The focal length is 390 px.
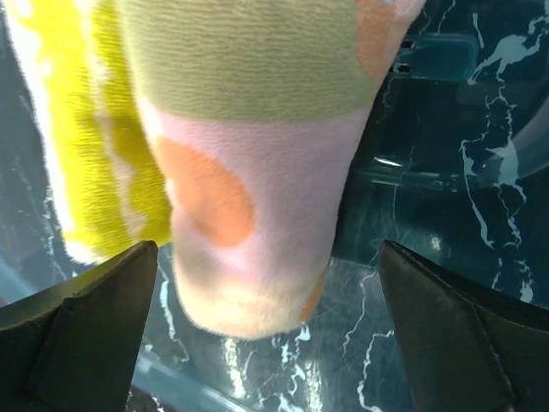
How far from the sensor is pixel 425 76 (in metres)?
0.139

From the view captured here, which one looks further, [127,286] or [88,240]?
[88,240]

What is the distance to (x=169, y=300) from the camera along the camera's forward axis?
25.9 centimetres

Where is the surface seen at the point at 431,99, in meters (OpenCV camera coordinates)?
(0.058, -0.039, 0.141)

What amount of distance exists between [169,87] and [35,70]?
7.6cm

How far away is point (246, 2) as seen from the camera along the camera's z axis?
0.280ft

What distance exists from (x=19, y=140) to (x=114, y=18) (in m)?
0.196

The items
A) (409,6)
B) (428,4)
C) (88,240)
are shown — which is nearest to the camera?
(409,6)

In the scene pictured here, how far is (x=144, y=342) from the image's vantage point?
291 mm

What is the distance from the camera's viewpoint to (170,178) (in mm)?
125

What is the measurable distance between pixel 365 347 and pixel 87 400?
0.463 feet

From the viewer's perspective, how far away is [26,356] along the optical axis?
7.0cm

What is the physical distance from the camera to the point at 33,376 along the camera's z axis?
0.072m

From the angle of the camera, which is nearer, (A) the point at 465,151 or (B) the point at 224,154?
(B) the point at 224,154

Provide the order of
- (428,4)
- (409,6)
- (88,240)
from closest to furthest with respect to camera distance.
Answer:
(409,6), (428,4), (88,240)

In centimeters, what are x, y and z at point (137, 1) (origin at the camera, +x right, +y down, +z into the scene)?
(-3.3, -4.9, 9.1)

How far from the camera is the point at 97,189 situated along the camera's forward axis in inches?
5.97

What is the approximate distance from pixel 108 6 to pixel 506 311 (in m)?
0.144

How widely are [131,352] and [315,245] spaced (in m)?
0.070

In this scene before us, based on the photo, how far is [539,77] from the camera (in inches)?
4.89

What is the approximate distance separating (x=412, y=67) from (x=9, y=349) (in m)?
0.143

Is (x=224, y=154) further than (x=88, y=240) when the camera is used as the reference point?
No

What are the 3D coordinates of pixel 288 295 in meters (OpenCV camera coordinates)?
(0.005, 0.033, 0.143)
